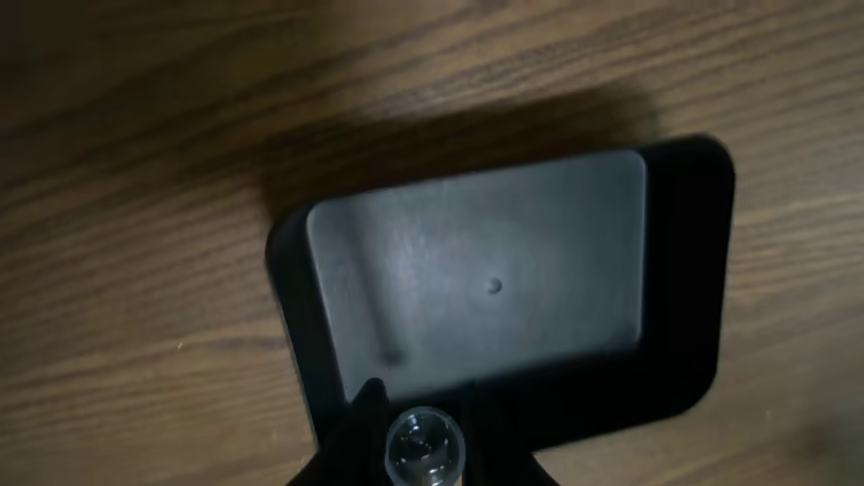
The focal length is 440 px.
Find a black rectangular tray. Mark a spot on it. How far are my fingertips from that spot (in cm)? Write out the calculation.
Where the fingertips would meet: pixel (423, 406), depth ≈ 9.6 cm
Black rectangular tray: pixel (517, 281), depth ≈ 21.5 cm
Forward = object depth - fingertip depth = 21.5 - 9.6 = 11.9 cm
Right of the fingertips ≈ 4.6 cm
Down from the fingertips ≈ -1.7 cm
Distance = sqrt(forward^2 + right^2 + down^2) = sqrt(11.9^2 + 4.6^2 + (-1.7)^2) = 12.9 cm
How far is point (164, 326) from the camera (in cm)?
19.2
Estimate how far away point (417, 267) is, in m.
0.203
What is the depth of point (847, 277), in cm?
25.7
